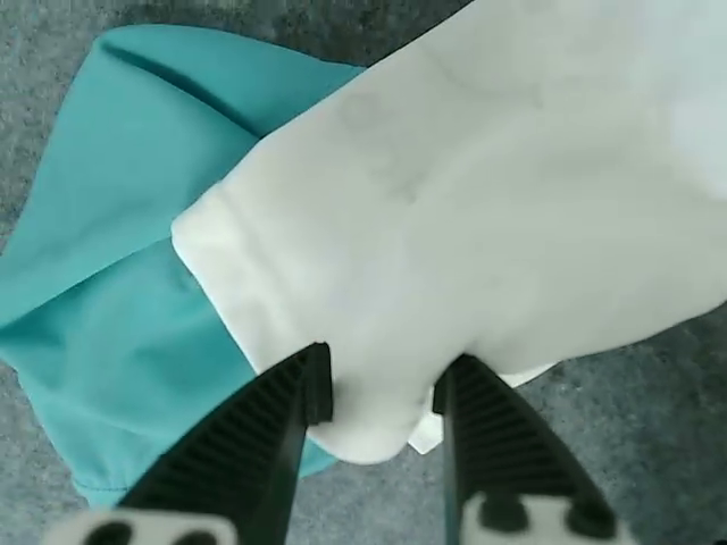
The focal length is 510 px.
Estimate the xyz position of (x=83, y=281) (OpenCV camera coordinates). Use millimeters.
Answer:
(-109, 3, 202)

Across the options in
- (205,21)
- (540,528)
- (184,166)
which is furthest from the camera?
(205,21)

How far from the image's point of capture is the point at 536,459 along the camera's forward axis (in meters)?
0.089

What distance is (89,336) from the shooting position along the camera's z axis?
207 mm

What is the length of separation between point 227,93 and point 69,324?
0.111 meters

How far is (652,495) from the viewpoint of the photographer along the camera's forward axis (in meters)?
0.236

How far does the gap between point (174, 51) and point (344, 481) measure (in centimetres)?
20.2

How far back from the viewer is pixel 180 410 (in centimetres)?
21.0

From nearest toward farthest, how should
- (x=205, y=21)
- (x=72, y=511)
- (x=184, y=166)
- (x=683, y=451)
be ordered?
(x=184, y=166), (x=205, y=21), (x=683, y=451), (x=72, y=511)

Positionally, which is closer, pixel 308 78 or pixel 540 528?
pixel 540 528

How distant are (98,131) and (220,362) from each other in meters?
0.101

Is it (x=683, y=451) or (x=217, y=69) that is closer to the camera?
(x=217, y=69)

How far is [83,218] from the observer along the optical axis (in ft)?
0.614

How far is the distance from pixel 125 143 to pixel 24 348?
0.091m

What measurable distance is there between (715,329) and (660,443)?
5.6 cm

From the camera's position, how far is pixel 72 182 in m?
0.190

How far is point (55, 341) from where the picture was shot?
20.4 centimetres

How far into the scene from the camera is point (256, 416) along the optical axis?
0.103 m

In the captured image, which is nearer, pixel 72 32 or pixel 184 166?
pixel 184 166

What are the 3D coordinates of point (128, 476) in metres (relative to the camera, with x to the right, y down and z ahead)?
(-0.100, 0.087, 0.222)

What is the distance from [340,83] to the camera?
18.3 centimetres

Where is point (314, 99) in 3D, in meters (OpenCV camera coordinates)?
(-0.017, -0.062, 0.182)

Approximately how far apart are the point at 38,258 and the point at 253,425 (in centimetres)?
13.9
